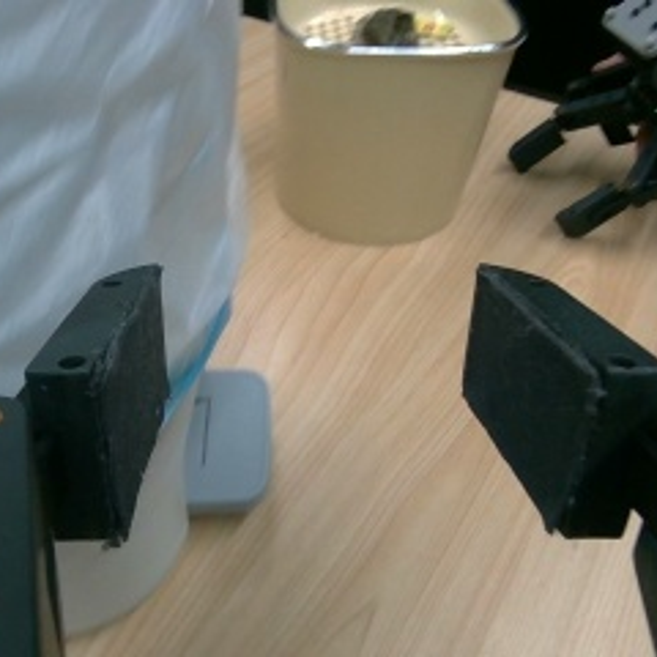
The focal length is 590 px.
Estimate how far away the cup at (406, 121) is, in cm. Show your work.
Physical size: about 12.3 cm
Endpoints: (280, 121), (485, 121)
Apparent size = 485 - 280 = 205 px
Depth = focal length * physical size / apparent size = 590 * 12.3 / 205 = 35.4 cm
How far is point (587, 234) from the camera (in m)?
0.410
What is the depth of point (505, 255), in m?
0.393
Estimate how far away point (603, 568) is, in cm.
25.0
